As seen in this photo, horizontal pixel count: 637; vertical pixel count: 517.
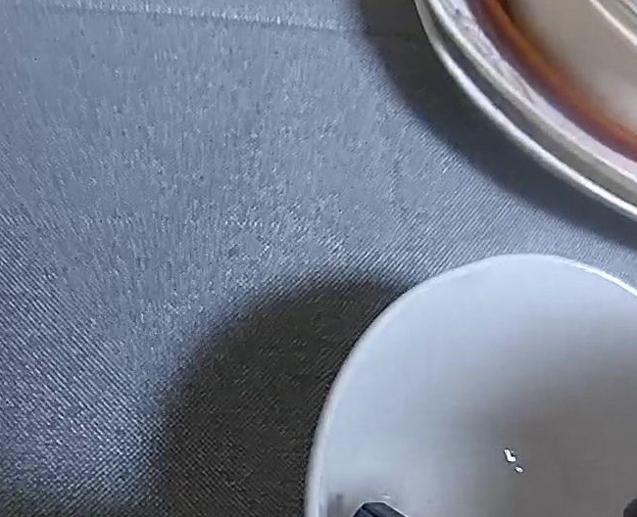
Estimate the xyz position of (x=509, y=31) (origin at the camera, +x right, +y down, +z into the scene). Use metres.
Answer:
(0.072, -0.081, 0.248)

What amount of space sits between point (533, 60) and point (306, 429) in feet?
0.500

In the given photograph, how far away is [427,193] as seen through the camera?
0.768ft

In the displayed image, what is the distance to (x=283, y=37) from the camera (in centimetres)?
25.2

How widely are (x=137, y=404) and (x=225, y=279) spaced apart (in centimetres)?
4.4

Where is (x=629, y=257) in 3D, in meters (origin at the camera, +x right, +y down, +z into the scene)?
(0.115, -0.003, 0.249)

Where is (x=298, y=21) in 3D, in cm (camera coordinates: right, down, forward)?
(-0.4, -8.7, 25.8)

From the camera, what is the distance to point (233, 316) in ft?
0.640

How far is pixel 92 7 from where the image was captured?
0.235 m

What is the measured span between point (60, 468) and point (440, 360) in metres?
0.094

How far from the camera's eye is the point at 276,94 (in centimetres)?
23.8

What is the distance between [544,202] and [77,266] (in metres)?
0.159

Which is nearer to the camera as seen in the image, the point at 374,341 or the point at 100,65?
the point at 374,341

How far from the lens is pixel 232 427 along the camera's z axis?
0.180 metres

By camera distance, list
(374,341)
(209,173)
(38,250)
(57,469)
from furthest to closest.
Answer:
(209,173) → (38,250) → (57,469) → (374,341)

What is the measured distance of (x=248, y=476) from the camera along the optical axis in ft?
0.573

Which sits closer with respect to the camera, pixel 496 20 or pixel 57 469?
pixel 57 469

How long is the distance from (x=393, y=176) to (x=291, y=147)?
0.111 feet

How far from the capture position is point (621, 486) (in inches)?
6.63

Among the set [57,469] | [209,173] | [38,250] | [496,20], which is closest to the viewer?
[57,469]

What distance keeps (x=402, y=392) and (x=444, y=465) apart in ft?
0.096

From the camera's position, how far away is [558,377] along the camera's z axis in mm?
167

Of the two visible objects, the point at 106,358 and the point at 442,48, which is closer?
the point at 106,358
